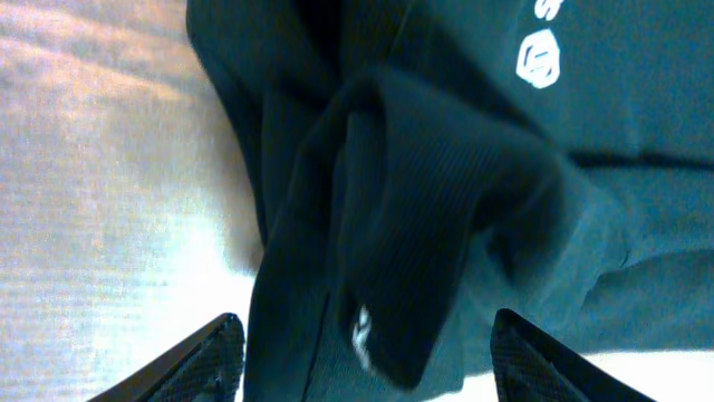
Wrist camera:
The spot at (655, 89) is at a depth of one hundred seventy-seven millimetres.
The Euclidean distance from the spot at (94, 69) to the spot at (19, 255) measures seventy-eight millimetres.
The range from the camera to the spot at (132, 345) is one hundred fifty millimetres.
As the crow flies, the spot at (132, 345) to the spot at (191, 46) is one hundred twenty-five millimetres.
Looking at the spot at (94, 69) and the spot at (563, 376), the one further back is the spot at (94, 69).
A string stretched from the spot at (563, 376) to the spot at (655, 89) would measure one hundred eighty millimetres.
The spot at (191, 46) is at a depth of one hundred forty-four millimetres.
